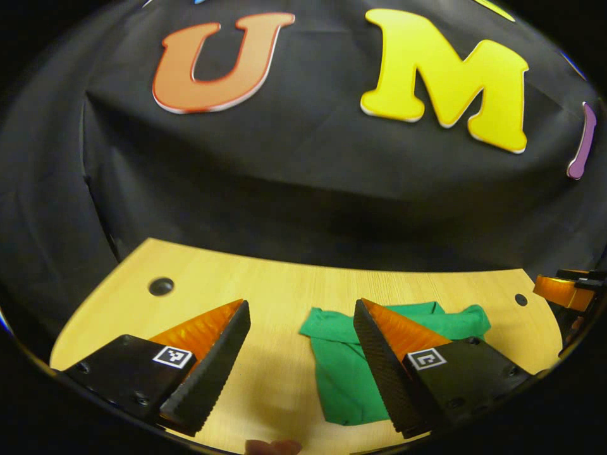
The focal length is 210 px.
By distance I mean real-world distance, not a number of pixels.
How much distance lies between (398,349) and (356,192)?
1.004 ft

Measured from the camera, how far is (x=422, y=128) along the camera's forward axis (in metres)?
0.271

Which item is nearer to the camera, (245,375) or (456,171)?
(245,375)

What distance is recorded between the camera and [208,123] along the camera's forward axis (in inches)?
10.51

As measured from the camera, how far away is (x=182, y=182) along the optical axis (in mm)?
326

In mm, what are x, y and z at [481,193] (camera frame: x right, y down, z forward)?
(402, -90, 320)

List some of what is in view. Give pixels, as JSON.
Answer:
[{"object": "wooden table", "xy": [279, 287]}, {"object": "green shirt", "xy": [343, 373]}]

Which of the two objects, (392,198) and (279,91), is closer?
(279,91)

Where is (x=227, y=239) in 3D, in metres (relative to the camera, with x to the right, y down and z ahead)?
(-0.155, 0.027, 0.393)

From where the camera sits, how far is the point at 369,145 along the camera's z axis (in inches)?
11.65

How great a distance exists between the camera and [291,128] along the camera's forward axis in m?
0.280

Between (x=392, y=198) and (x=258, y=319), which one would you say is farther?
(x=392, y=198)

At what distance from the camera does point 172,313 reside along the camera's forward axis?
233 mm

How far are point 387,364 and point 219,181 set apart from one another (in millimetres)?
361

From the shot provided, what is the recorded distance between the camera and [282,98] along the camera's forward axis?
249mm

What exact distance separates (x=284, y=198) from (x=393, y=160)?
8.14 inches

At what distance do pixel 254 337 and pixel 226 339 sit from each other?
16.4cm

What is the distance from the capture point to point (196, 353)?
0.220 feet
